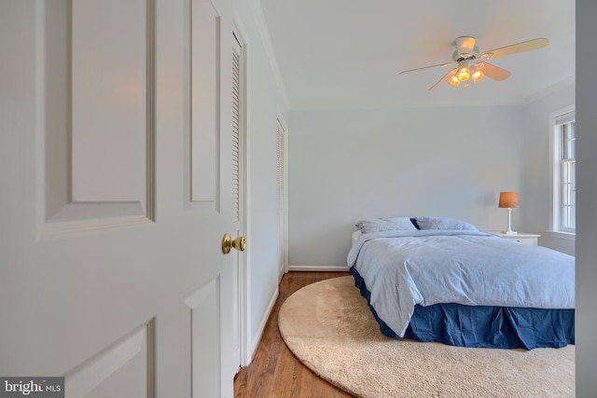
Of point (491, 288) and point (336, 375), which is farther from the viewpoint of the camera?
point (491, 288)

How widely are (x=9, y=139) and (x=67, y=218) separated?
11 cm

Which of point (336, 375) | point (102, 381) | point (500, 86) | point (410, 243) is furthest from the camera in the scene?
point (500, 86)

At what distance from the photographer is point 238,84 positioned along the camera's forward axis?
5.58 ft

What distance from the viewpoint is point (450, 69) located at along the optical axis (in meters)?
3.00

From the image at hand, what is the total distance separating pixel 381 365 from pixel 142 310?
1722 mm

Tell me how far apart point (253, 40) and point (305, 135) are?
2282 millimetres

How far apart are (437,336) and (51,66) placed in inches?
95.8

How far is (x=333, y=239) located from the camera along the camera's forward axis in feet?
13.5

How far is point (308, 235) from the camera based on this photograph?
4152 millimetres

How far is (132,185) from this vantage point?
0.46 meters

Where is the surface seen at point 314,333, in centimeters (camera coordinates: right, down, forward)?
(13, 108, 212)

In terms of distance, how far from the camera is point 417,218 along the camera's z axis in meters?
3.81

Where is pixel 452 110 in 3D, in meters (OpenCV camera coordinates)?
(2.38, -1.37, 4.07)

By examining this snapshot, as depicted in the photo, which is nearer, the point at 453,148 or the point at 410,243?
the point at 410,243

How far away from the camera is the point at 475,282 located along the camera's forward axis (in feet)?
6.28

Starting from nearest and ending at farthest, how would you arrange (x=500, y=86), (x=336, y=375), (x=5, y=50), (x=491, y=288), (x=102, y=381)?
(x=5, y=50) → (x=102, y=381) → (x=336, y=375) → (x=491, y=288) → (x=500, y=86)

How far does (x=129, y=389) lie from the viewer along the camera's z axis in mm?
440

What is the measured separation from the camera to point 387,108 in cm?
413

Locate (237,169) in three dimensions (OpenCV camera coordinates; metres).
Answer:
(-0.39, -0.19, 1.69)

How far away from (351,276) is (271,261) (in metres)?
1.60

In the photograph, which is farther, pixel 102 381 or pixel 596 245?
pixel 596 245

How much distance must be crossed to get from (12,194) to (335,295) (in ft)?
9.87
